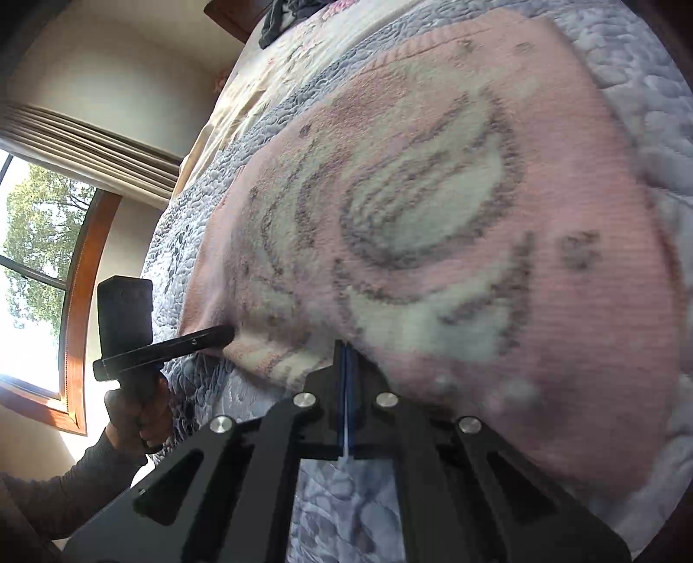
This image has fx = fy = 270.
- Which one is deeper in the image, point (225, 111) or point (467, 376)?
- Point (225, 111).
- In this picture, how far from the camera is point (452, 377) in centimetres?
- Approximately 8.3 centimeters.
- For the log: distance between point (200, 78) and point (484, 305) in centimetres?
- Approximately 242.4 centimeters.
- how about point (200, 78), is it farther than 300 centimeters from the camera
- No.
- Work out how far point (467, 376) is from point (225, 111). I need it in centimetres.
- Approximately 99.3 centimeters.
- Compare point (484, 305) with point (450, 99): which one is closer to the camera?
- Point (484, 305).
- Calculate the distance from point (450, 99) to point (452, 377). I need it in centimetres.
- Approximately 12.8 centimeters.
